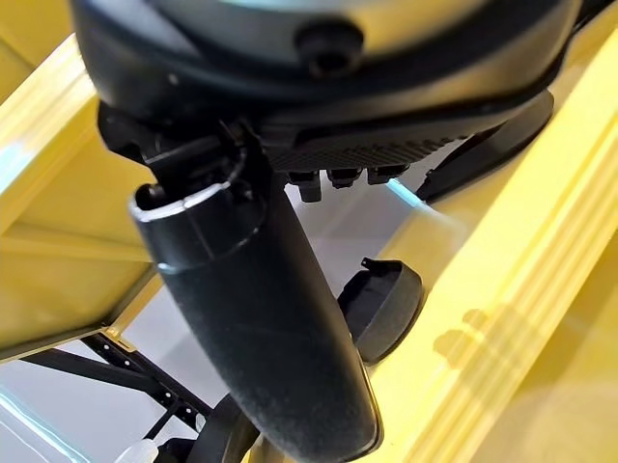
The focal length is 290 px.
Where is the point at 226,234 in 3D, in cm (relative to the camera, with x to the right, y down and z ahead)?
(-1.6, -0.1, 5.7)

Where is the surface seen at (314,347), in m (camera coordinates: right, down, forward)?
(0.001, 0.025, 0.069)

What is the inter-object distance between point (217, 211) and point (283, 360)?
38 millimetres

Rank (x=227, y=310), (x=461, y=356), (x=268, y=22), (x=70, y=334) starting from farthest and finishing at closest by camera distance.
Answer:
(x=70, y=334)
(x=461, y=356)
(x=227, y=310)
(x=268, y=22)

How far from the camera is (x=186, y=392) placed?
596mm

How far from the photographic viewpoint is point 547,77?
0.05 metres

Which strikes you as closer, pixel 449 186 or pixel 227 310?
pixel 227 310

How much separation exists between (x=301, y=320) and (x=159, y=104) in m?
0.05

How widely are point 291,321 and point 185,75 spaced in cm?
5.1

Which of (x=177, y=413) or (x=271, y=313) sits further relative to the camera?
(x=177, y=413)

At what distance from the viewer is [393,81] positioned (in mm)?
46

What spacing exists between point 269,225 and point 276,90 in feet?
0.08

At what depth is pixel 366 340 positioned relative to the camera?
0.32m

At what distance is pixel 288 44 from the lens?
4.1 centimetres

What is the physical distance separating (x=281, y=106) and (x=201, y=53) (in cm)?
1.4

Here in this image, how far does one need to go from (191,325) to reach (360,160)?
5.5 cm

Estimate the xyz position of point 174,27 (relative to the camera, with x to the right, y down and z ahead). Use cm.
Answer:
(-1.9, -3.0, 4.0)

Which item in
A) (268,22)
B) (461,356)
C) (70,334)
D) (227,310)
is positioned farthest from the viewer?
(70,334)

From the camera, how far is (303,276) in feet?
0.22

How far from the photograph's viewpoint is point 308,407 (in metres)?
0.07

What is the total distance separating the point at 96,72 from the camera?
4.8cm

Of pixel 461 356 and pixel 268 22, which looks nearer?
pixel 268 22

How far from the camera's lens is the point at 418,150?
66mm
